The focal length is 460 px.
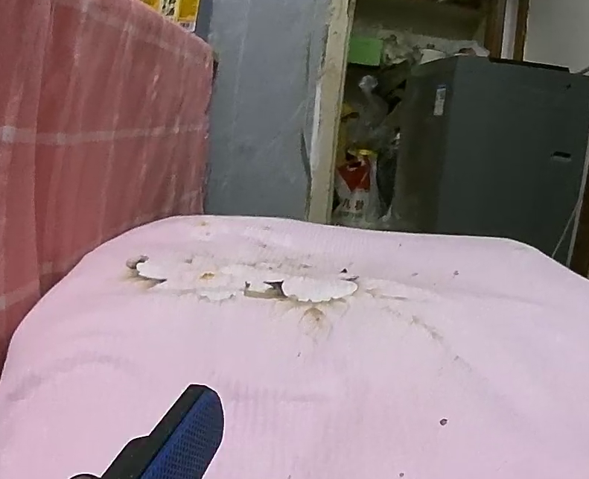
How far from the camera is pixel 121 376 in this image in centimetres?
20.8

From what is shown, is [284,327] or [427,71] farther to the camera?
[427,71]

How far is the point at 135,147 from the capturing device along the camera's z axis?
0.50 meters

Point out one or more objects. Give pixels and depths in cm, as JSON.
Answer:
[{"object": "low table", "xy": [377, 427], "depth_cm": 17.3}, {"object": "grey cabinet", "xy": [497, 152], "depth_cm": 122.9}]

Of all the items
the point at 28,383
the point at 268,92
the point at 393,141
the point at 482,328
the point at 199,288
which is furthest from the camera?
the point at 393,141

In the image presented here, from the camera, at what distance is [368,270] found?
1.256ft

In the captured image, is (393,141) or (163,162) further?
(393,141)

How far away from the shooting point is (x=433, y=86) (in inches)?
52.82

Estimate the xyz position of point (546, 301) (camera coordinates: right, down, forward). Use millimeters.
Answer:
(185, 46, 299)

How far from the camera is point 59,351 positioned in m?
0.22

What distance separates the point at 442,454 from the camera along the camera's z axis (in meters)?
0.15

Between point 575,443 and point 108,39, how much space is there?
455 millimetres

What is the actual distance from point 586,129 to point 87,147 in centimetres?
141.8

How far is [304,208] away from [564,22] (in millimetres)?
1345

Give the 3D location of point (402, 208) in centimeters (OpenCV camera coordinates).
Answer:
(38.8, -11.4, 162.0)

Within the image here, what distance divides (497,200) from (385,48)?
1.00 m

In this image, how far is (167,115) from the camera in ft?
1.92

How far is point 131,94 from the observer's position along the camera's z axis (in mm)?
459
